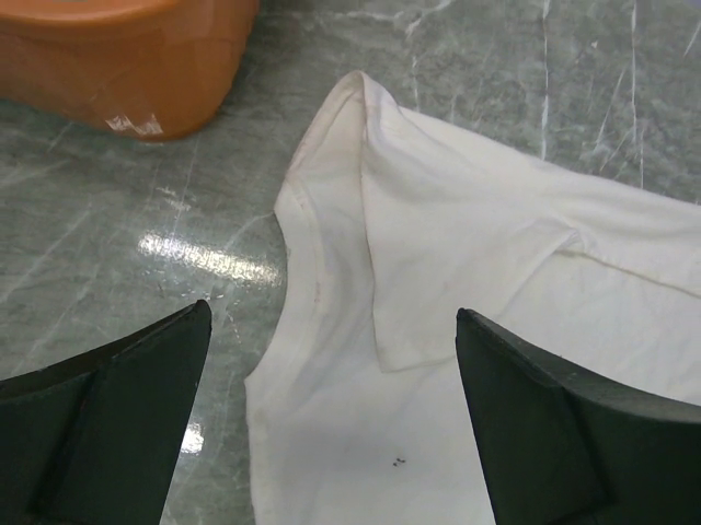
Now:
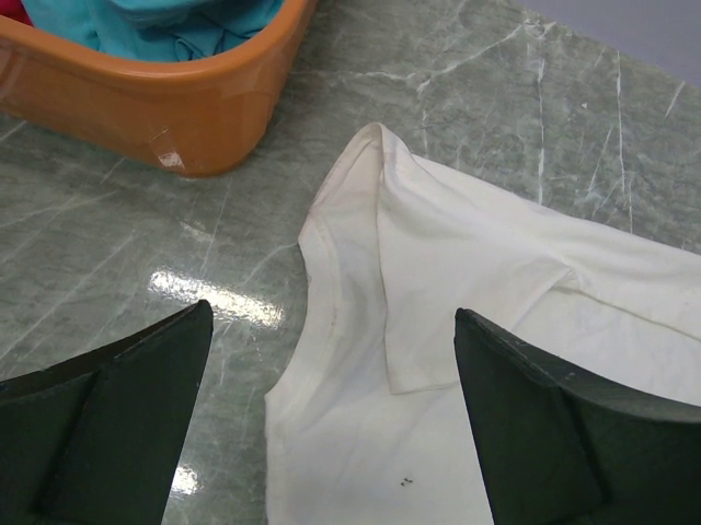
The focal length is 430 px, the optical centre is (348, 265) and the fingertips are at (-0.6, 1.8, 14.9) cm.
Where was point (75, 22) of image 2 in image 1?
out of view
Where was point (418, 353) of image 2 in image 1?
[410, 328]
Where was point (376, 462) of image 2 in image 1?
[366, 443]
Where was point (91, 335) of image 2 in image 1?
[51, 322]
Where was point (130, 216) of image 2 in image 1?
[85, 188]
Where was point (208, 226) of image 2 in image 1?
[174, 197]
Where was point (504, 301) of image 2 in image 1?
[503, 268]
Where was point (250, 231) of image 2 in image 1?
[221, 200]
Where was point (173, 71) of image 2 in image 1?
[98, 11]
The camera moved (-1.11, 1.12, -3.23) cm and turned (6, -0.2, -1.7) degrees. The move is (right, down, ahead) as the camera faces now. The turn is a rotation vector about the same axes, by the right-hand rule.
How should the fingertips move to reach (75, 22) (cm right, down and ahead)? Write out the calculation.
Match in image 1: out of view, so can't triangulate
Estimated depth ≈ 25.9 cm
Right of the camera ≈ -16.7 cm
Down from the camera ≈ -14.9 cm
Offset = (right, down, depth) - fingertips = (-16.7, -14.9, 25.9) - (-0.6, 1.8, 14.9) = (-16.1, -16.7, 11.0) cm
Between the fingers? no
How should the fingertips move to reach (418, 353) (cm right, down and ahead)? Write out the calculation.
Match in image 1: (410, 328)
Lens distortion: small
Corrected for the turn = (410, 328) rotated by (-6, 0.2, 1.7) degrees = (410, 377)
Shift in y = 377 - 353 = 24 px
Pixels from centre = 377 - 265 = 112 px
Depth = (focal length · move down - pixels from centre · move ahead) / shift = (430 · 1.12 - 112 · (-3.23)) / 24 = (481.6 - (-361.76)) / 24 = 843.36 / 24 = 35.1 cm
Right of the camera = (x - centre x) · depth / focal length = (418 - 348) · 35.1 / 430 = 5.7 cm
Down from the camera = (y - centre y) · depth / focal length = (353 - 265) · 35.1 / 430 = 7.2 cm
Offset = (right, down, depth) - fingertips = (5.7, 7.2, 35.1) - (-0.6, 1.8, 14.9) = (6.3, 5.4, 20.2) cm
Between the fingers? no
